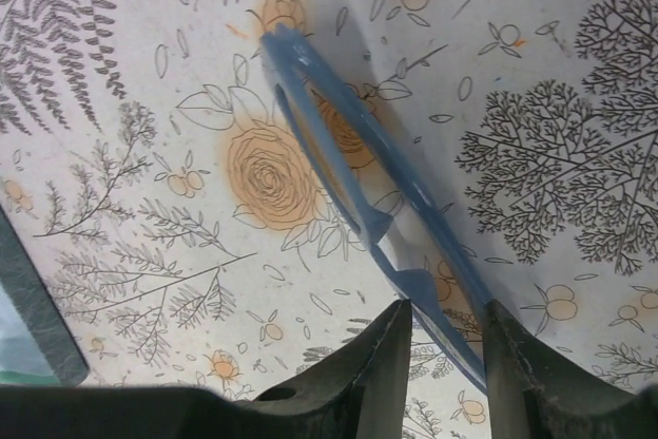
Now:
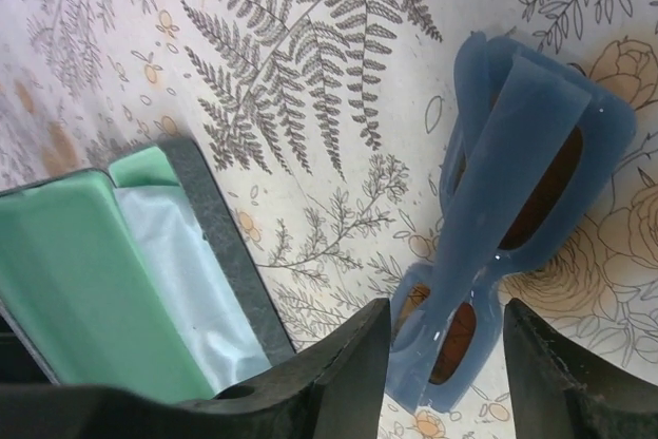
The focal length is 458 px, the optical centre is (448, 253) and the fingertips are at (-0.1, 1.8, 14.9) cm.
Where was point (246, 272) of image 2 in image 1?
[11, 253]
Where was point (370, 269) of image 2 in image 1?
[142, 216]
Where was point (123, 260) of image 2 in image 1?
out of view
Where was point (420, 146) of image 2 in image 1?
[157, 90]
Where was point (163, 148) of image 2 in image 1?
out of view
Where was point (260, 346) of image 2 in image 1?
[26, 326]
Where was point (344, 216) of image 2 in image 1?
[108, 168]
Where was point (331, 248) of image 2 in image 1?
[103, 202]
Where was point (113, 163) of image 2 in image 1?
out of view
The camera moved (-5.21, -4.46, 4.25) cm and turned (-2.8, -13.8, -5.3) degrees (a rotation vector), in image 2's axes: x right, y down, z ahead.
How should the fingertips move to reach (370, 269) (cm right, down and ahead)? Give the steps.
In image 1: (142, 216)
Lens distortion: small
Without the rotation = (142, 216) rotated by (2.8, 13.8, 5.3) degrees = (285, 179)
Parallax in y = 179 − 269 = -90 px
Pixels from centre = 179 − 253 = -74 px
Depth = (focal length × move down − pixels from centre × move ahead) ÷ parallax = (458 × (-4.46) − (-74) × 4.25) ÷ (-90) = (-2042.68 − (-314.5)) ÷ (-90) = -1728.18 ÷ (-90) = 19.2 cm
Right of the camera = (x − centre x) × depth ÷ focal length = (370 − 448) × 19.2 ÷ 458 = -3.3 cm
Down from the camera = (y − centre y) × depth ÷ focal length = (269 − 253) × 19.2 ÷ 458 = 0.7 cm
From the fingertips = (right, down, depth) − fingertips = (-3.3, 0.7, 19.2) − (-0.1, 1.8, 14.9) = (-3.2, -1.1, 4.3) cm
If I closed now, would that point be between the fingertips? no
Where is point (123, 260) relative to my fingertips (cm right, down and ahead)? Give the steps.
In image 1: out of view, so can't triangulate
Depth by eye ≈ 24.7 cm
Right of the camera ≈ -17.8 cm
Down from the camera ≈ 0.4 cm
From the fingertips = (right, down, depth) − fingertips = (-17.8, 0.4, 24.7) − (-0.1, 1.8, 14.9) = (-17.7, -1.4, 9.8) cm
If I closed now, would that point be between the fingertips? no
